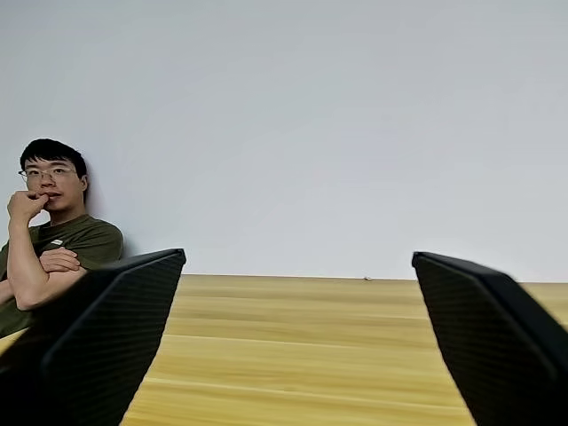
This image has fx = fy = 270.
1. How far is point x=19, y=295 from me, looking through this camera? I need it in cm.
It's 64.3 cm away.
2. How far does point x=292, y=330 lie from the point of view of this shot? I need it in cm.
51.8 cm.
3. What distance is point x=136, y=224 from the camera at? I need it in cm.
Looks like 85.1 cm.
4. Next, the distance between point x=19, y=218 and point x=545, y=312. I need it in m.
Looks like 0.978 m.
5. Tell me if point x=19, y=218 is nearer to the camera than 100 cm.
yes
